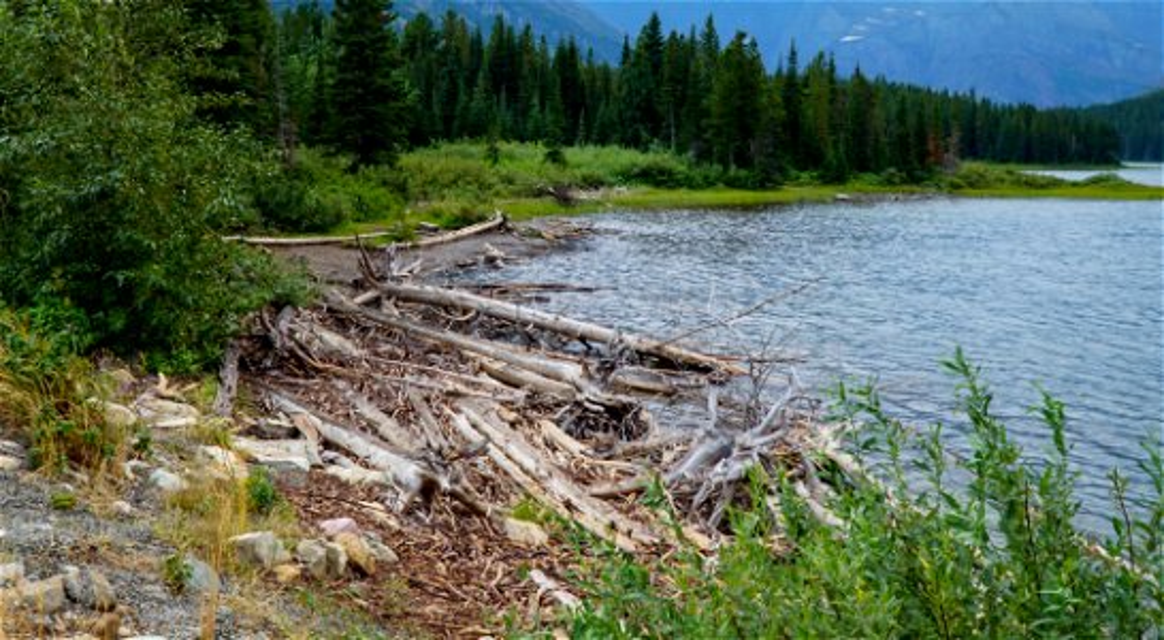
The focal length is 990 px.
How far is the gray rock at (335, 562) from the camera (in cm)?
727.3
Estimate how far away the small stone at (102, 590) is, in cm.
552.0
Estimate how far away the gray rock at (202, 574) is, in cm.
622.7
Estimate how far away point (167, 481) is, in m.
7.78
